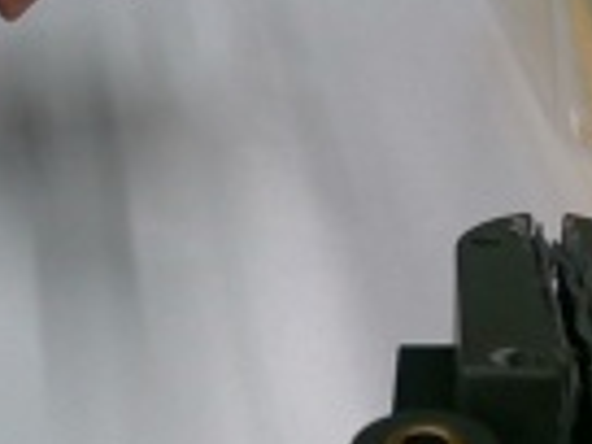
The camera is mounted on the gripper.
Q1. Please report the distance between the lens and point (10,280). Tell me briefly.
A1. The distance between the lens and point (10,280) is 42.7 cm.

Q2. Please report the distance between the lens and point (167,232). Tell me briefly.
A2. The distance between the lens and point (167,232) is 42.2 cm.

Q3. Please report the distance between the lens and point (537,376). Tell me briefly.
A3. The distance between the lens and point (537,376) is 7.4 cm.

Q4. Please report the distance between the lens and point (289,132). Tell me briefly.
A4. The distance between the lens and point (289,132) is 43.7 cm.

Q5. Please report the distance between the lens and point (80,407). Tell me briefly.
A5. The distance between the lens and point (80,407) is 38.4 cm.

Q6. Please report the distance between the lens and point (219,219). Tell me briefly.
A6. The distance between the lens and point (219,219) is 41.9 cm.

